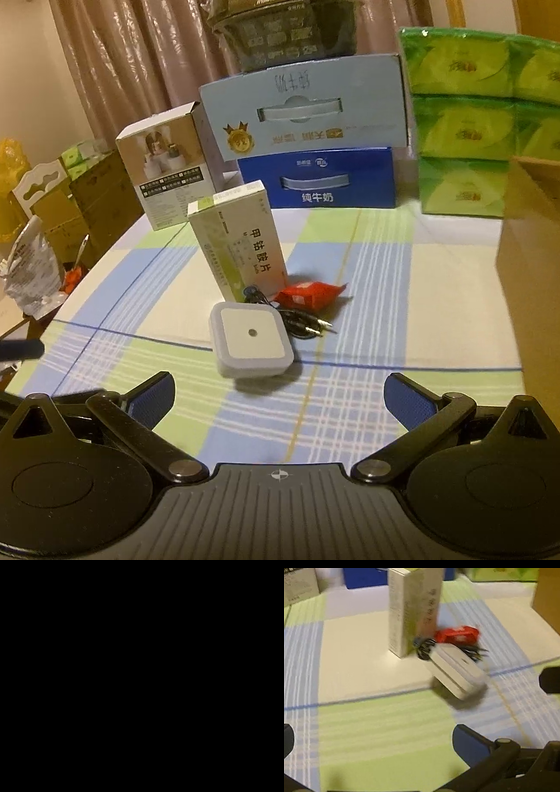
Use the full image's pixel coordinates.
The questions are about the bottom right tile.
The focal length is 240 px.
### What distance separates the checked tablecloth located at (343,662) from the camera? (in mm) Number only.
313

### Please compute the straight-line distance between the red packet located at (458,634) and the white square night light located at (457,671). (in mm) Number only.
93

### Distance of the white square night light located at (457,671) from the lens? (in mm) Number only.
247

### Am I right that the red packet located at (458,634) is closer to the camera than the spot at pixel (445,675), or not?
no

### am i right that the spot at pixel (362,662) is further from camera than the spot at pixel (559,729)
yes

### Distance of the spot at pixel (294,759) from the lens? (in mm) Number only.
214

